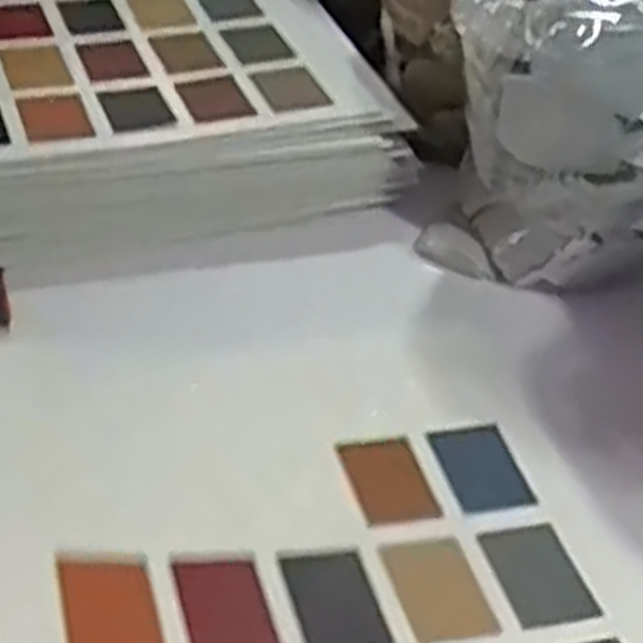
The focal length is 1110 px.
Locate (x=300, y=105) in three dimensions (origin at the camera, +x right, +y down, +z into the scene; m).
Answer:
(-0.016, -0.163, 0.858)

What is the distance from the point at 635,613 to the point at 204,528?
23.8cm

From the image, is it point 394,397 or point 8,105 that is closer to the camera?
point 394,397

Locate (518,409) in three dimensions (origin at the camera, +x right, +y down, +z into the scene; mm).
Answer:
(129, 58, 731)

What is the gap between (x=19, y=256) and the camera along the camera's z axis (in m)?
0.783

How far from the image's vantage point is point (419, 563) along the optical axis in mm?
608

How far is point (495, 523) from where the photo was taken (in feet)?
2.104

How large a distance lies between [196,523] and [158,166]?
1.046ft

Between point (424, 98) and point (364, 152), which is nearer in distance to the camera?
point (364, 152)

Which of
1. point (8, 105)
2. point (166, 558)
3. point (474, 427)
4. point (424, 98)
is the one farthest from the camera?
point (424, 98)

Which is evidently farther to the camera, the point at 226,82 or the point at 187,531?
the point at 226,82

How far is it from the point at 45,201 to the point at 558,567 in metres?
0.428

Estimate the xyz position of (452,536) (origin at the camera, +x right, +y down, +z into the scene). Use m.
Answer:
(0.074, 0.122, 0.627)

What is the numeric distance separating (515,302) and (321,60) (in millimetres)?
260

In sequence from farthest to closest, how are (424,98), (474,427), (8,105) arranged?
(424,98), (8,105), (474,427)

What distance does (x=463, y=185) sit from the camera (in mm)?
867

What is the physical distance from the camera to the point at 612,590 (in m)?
0.614

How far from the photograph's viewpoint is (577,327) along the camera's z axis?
2.593 feet

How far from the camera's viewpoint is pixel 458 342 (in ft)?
2.560

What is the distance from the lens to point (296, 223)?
85.1cm

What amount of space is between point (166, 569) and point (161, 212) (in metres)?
0.335

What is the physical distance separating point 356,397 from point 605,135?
232mm

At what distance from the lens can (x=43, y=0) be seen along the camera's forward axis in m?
0.984
